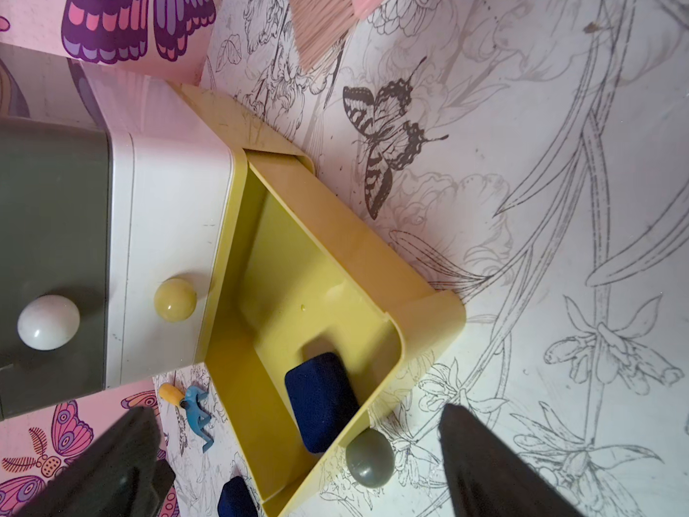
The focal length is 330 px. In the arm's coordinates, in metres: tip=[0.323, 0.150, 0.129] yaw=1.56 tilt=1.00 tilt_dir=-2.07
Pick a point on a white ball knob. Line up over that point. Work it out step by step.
White ball knob: at (47, 323)
Spot straight below the gripper: (491, 340)
Gap right in the image ≈ -0.149 m
Gap up in the image ≈ 0.002 m
Image right, in the arm's axes = (cos(yaw), sin(yaw)) = (cos(1.56), sin(1.56)) = (0.011, 1.000)
Image up, in the arm's axes = (-sin(yaw), cos(yaw)) = (-1.000, 0.011)
Move = gap right × image right + gap up × image up = -0.149 × (0.011, 1.000) + 0.002 × (-1.000, 0.011) = (-0.004, -0.149) m
Target = tip + move = (0.323, 0.150) + (-0.004, -0.149) = (0.319, 0.001) m
Length of the move = √((-0.004)² + (-0.149)²) = 0.149 m
Lined up already (within 0.02 m)? 0.149 ≥ 0.02, so no
